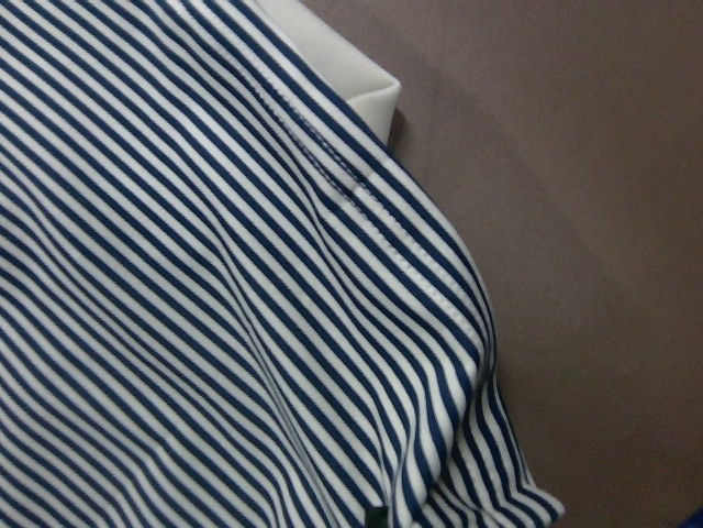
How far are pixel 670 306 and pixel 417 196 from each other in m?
0.106

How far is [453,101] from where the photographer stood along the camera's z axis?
194mm

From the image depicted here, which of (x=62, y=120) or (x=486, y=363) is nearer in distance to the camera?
(x=486, y=363)

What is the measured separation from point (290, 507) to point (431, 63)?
0.177 m

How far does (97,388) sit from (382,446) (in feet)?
0.383

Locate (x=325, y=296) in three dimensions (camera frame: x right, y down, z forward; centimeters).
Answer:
(-1.0, 1.3, 19.0)

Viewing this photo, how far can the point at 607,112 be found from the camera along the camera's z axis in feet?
0.630

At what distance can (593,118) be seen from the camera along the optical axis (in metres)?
0.193

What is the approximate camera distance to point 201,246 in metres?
0.197

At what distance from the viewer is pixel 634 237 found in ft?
0.632

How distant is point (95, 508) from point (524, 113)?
0.232 meters

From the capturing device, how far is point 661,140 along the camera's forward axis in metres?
0.191

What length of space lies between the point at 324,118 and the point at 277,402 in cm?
10.7

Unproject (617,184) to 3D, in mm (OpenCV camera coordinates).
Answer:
(100, -30, 192)

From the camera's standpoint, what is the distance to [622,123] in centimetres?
19.2

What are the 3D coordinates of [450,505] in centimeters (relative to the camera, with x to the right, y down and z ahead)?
(3.4, 8.4, 17.5)

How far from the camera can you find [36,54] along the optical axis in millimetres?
208

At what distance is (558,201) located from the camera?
19.3cm

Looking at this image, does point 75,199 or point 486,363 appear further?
point 75,199

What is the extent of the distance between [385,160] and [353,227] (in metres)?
0.027
